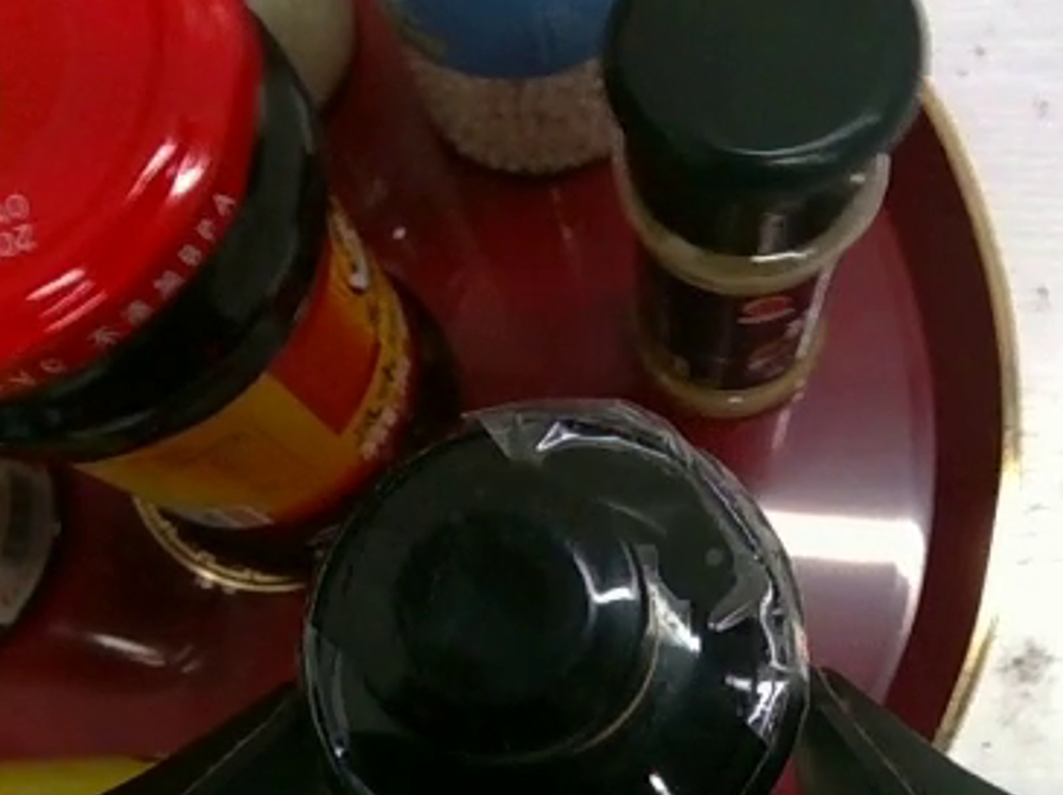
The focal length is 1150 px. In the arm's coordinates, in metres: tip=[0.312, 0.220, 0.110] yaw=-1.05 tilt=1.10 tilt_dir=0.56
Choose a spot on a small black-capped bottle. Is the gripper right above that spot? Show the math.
Small black-capped bottle: pixel (554, 665)
Where the gripper would land: (563, 700)
Gap right in the image ≈ 0.004 m
Gap up in the image ≈ 0.000 m
Image right, in the arm's axes = (cos(yaw), sin(yaw)) = (cos(-1.05), sin(-1.05)) = (0.498, -0.867)
Image up, in the arm's axes = (-sin(yaw), cos(yaw)) = (0.867, 0.498)
Move = gap right × image right + gap up × image up = 0.004 × (0.498, -0.867) + 0.000 × (0.867, 0.498) = (0.002, -0.003) m
Goal = tip + move = (0.312, 0.220) + (0.002, -0.003) = (0.314, 0.217) m
Distance to move = √(0.002² + (-0.003)²) = 0.004 m
Lined up (within 0.02 m)? 0.004 < 0.02, so yes
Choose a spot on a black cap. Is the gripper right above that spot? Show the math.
Black cap: pixel (767, 33)
Where the gripper would land: (563, 700)
Gap right in the image ≈ 0.029 m
Gap up in the image ≈ 0.079 m
Image right, in the arm's axes = (cos(yaw), sin(yaw)) = (cos(-1.05), sin(-1.05)) = (0.498, -0.867)
Image up, in the arm's axes = (-sin(yaw), cos(yaw)) = (0.867, 0.498)
Move = gap right × image right + gap up × image up = 0.029 × (0.498, -0.867) + 0.079 × (0.867, 0.498) = (0.083, 0.014) m
Goal = tip + move = (0.312, 0.220) + (0.083, 0.014) = (0.395, 0.234) m
Distance to move = √(0.083² + 0.014²) = 0.084 m
Lined up (within 0.02 m)? 0.084 ≥ 0.02, so no
